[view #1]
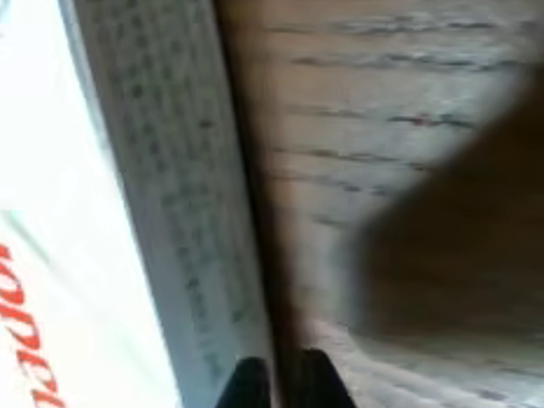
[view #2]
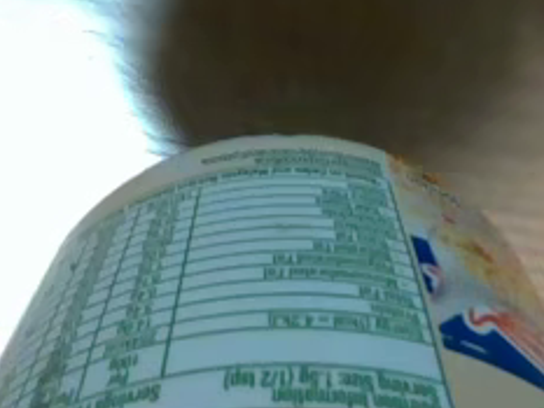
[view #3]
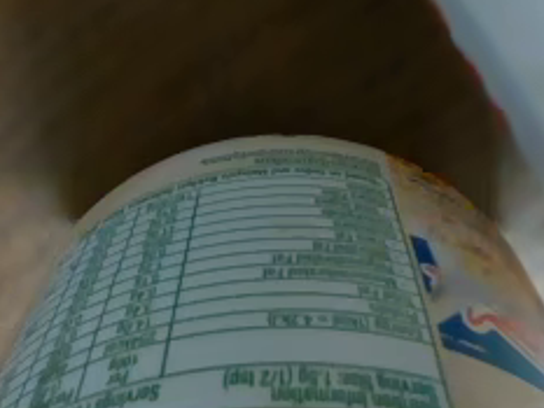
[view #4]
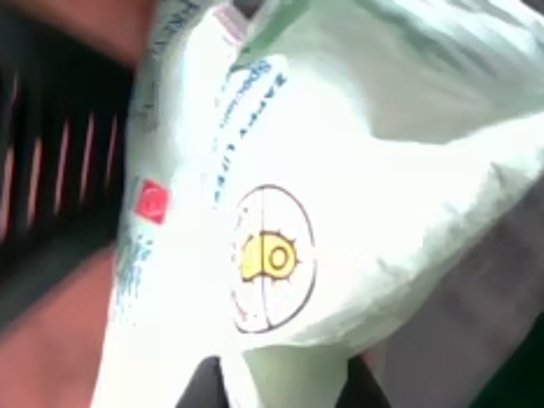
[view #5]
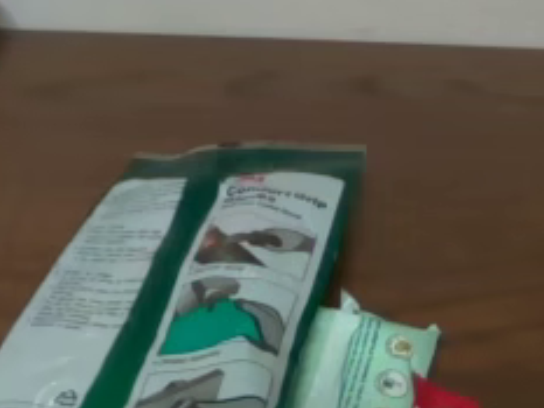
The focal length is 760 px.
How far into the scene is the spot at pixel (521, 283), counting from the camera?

Approximately 381 millimetres

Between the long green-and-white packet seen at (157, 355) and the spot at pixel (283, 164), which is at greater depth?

The spot at pixel (283, 164)

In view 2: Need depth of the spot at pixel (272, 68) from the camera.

Approximately 126 millimetres

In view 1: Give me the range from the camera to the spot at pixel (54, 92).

Approximately 74 millimetres

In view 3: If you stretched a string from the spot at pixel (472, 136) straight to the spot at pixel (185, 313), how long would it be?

Approximately 57 millimetres

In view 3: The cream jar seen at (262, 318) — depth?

Approximately 69 millimetres

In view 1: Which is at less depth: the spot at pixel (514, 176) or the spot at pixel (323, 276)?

The spot at pixel (514, 176)

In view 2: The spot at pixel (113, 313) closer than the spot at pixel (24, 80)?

Yes

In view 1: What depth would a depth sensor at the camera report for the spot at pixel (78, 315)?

Approximately 91 millimetres

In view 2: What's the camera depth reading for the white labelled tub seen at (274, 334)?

Approximately 65 millimetres

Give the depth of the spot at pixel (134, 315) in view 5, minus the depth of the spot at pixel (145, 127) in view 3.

207 millimetres

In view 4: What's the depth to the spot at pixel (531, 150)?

Approximately 75 millimetres

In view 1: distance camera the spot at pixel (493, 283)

Approximately 88 millimetres

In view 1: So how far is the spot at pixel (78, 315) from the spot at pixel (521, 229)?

Approximately 52 millimetres

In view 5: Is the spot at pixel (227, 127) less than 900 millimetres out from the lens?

Yes

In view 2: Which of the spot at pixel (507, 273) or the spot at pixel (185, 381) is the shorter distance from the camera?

The spot at pixel (185, 381)

